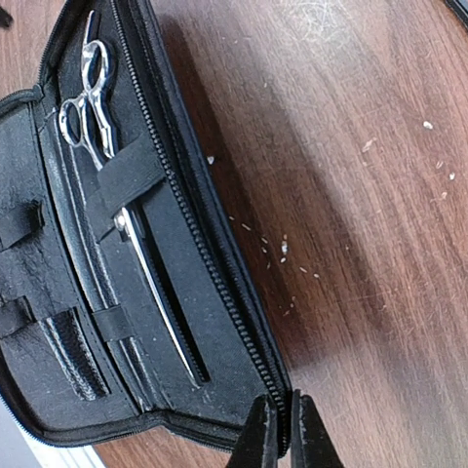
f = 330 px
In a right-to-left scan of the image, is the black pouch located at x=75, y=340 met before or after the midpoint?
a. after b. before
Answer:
a
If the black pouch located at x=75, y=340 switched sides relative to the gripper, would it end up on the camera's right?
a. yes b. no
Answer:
a
